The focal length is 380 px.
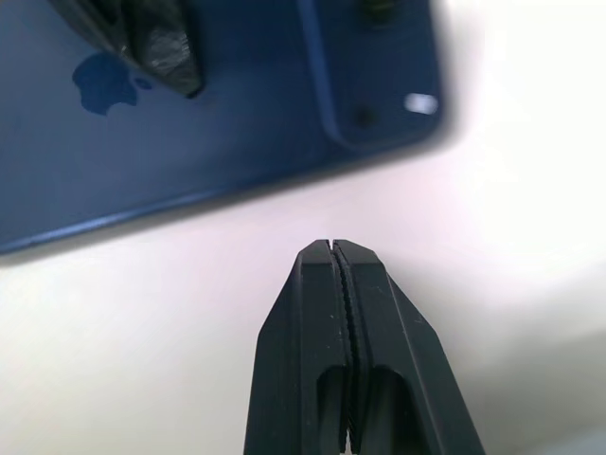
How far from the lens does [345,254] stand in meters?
0.08

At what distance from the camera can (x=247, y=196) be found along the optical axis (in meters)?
0.10

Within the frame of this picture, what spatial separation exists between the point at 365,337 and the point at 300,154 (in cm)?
5.8

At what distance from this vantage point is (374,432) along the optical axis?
0.203 ft

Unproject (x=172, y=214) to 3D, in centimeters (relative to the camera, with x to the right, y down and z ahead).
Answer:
(-3.4, -0.3, 10.0)

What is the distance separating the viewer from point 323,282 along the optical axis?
0.07 metres

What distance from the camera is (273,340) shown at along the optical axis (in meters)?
0.06

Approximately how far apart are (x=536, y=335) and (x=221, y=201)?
0.303ft

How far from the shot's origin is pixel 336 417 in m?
0.06

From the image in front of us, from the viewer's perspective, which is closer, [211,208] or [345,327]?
[345,327]

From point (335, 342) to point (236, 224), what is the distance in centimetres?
4.9

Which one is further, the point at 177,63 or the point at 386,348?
the point at 177,63

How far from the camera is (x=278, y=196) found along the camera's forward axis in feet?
0.34

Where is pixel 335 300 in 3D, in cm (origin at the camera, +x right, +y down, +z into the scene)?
(0.7, 1.3, 6.8)

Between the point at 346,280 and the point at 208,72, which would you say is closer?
the point at 346,280

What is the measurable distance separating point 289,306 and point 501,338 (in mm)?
66

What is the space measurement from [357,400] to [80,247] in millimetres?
82

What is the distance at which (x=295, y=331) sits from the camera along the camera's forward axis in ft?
0.20

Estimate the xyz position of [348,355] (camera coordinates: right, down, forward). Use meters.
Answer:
(0.008, 0.021, 0.060)

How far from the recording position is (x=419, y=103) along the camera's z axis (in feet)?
0.35
